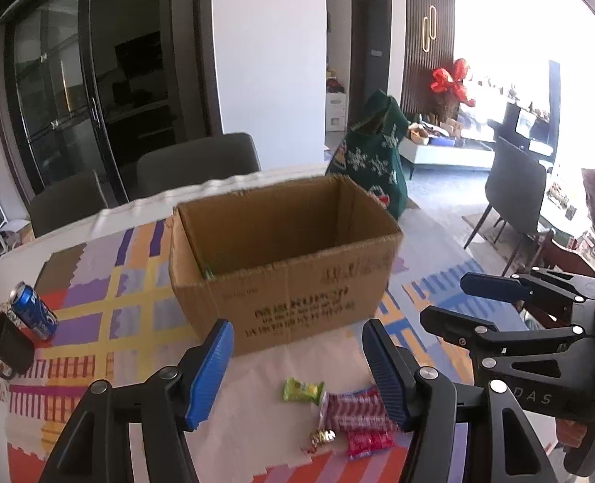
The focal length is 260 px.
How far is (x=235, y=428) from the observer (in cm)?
22.2

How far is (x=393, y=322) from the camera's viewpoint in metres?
0.331

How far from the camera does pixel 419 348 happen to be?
0.970 feet

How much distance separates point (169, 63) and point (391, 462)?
1.813 metres

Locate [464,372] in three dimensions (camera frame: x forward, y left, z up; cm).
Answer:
(25.7, -22.9, -17.4)

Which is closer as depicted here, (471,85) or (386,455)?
(386,455)

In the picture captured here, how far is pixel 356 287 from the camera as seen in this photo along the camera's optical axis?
0.886ft

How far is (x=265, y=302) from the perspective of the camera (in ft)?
0.776

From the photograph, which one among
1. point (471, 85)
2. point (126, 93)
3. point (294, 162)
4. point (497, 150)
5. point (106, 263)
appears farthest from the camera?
point (126, 93)

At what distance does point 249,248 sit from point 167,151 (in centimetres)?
48.8

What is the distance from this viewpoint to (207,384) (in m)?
0.076

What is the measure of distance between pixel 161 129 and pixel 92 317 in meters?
3.160

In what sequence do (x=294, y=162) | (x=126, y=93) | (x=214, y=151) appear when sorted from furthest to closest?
(x=126, y=93), (x=294, y=162), (x=214, y=151)

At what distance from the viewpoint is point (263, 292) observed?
8.90 inches

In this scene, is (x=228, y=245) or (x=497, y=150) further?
(x=497, y=150)

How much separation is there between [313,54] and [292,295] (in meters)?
1.383

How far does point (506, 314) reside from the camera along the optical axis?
31.8 cm

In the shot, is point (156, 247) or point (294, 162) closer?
point (156, 247)

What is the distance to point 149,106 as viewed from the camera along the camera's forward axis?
96.64 inches

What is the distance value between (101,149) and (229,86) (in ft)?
2.819

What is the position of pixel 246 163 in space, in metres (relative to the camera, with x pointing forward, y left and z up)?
(0.708, 0.148, 0.228)

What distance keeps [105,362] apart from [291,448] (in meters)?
0.290

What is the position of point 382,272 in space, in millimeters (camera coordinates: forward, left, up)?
(268, -93, -33)
